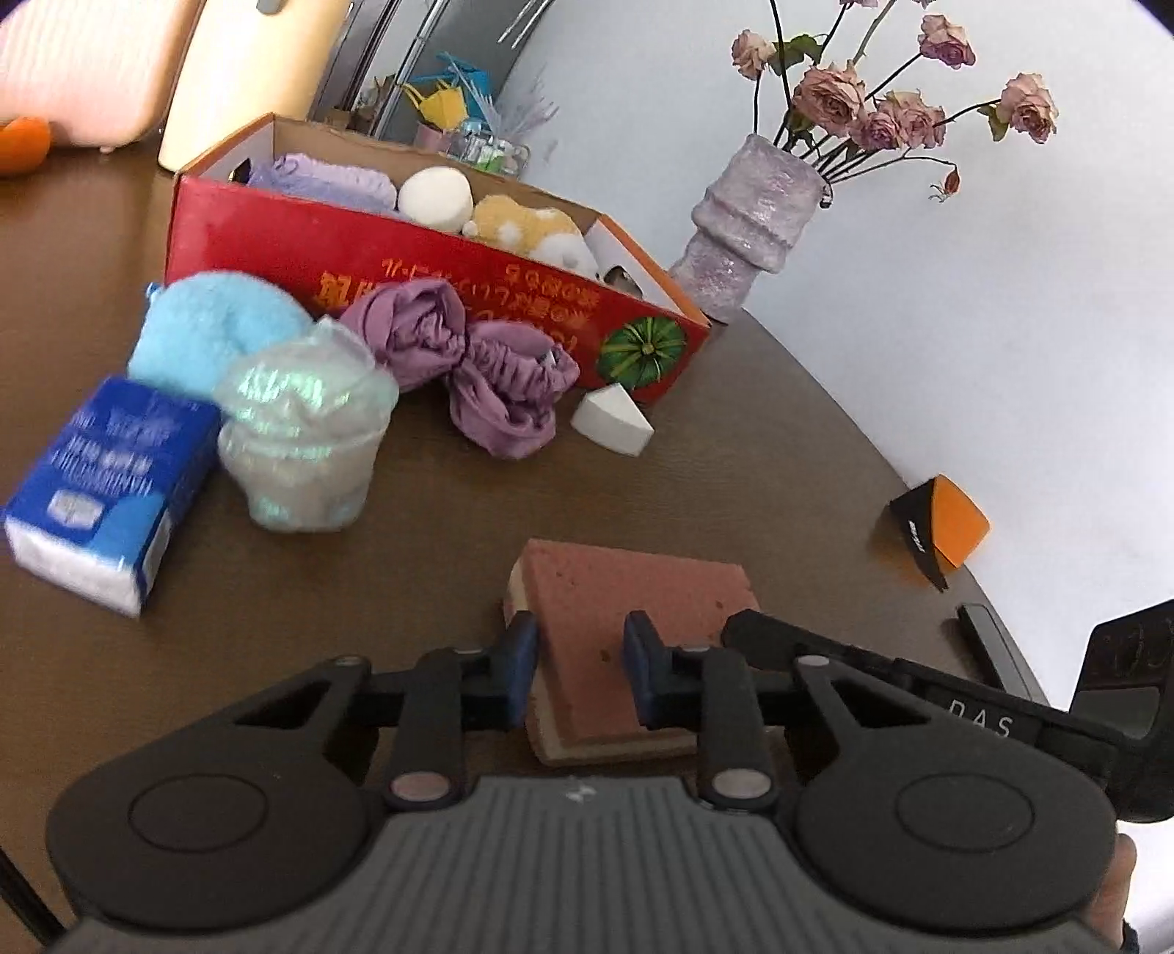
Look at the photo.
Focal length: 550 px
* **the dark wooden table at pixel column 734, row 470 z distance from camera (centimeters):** 37
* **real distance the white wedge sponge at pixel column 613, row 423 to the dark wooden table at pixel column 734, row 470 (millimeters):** 115
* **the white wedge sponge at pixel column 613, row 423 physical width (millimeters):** 45
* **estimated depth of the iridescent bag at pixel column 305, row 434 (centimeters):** 15
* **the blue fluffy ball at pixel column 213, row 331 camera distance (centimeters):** 17
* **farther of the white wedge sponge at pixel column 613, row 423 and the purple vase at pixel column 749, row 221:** purple vase
